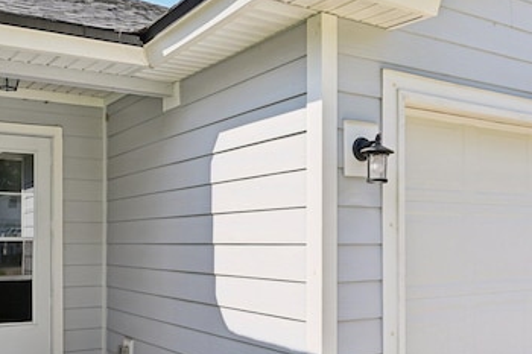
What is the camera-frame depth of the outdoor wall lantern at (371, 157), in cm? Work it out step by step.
Edge pixels: (379, 132), (379, 183)
Actual span across the view ≈ 22.8 cm
Span in pixels = 183 − 132 = 51 px
Focal length ≈ 630 px
Distance from the camera = focal length × actual span ÷ span in pixels = 630 × 22.8 ÷ 51 = 281.6 cm
